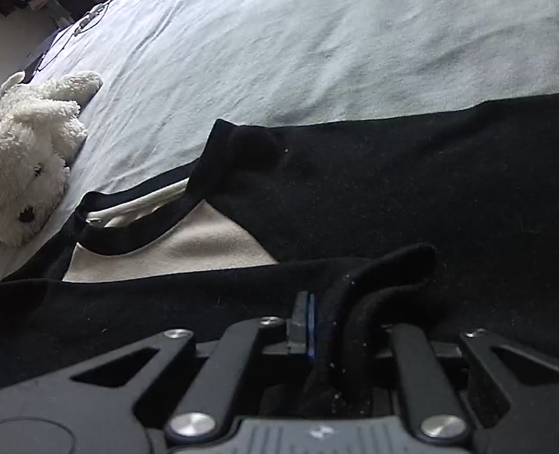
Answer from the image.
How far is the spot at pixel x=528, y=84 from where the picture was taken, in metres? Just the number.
0.179
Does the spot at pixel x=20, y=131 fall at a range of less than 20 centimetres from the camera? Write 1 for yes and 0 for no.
0
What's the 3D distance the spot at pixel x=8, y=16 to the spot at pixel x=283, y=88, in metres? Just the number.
2.519
